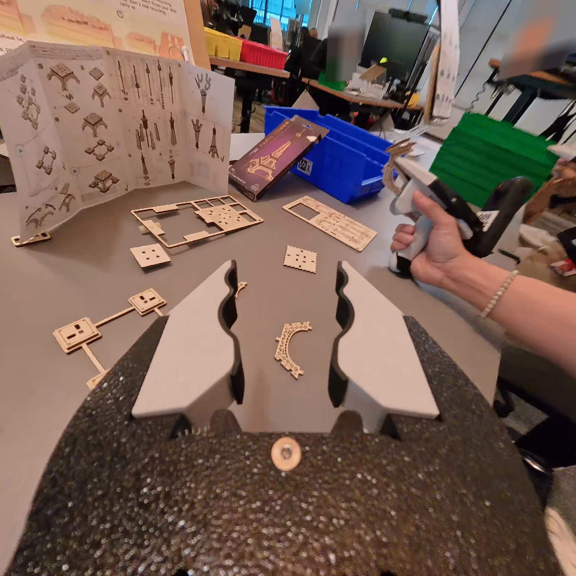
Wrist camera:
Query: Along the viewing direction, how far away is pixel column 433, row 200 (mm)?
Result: Its depth is about 335 mm.
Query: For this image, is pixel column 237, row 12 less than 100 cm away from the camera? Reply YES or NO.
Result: NO
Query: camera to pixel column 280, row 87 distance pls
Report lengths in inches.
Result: 145.2 in.
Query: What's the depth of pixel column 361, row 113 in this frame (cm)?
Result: The camera is 355.5 cm from pixel column 361, row 113.
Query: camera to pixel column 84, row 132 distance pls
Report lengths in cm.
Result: I'd say 27.5 cm.
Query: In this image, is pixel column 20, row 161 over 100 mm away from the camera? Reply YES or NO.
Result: YES
